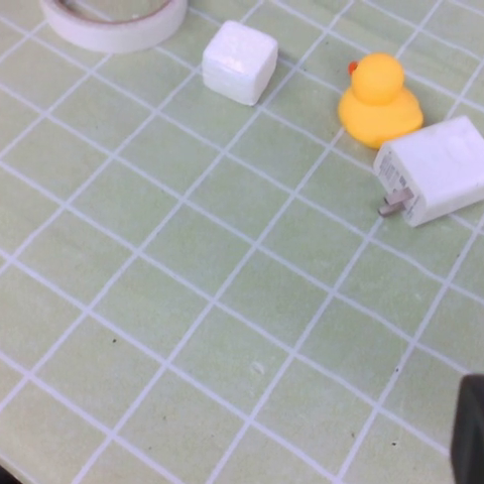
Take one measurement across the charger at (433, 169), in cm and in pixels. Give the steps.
Actual size ≈ 5.0 cm
Edges: (418, 130), (450, 212)
Apparent size = sqrt((450 - 418)^2 + (212 - 130)^2) = 88 px
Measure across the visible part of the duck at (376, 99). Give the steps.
Actual size ≈ 4.1 cm
Edges: (339, 117), (404, 87)
Apparent size = sqrt((404 - 339)^2 + (117 - 87)^2) = 72 px
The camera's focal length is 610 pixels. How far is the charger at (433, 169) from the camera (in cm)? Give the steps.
Depth = focal length * actual size / apparent size = 610 * 5.0 / 88 = 34.7 cm
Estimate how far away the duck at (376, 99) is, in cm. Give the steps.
Depth = focal length * actual size / apparent size = 610 * 4.1 / 72 = 34.7 cm
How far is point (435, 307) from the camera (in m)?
0.34
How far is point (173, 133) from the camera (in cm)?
37.1
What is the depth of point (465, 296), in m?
0.34
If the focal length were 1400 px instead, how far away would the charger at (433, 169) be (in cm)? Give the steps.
Depth = focal length * actual size / apparent size = 1400 * 5.0 / 88 = 79.5 cm
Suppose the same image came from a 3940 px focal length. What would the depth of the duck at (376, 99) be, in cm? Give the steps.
Depth = focal length * actual size / apparent size = 3940 * 4.1 / 72 = 224.4 cm
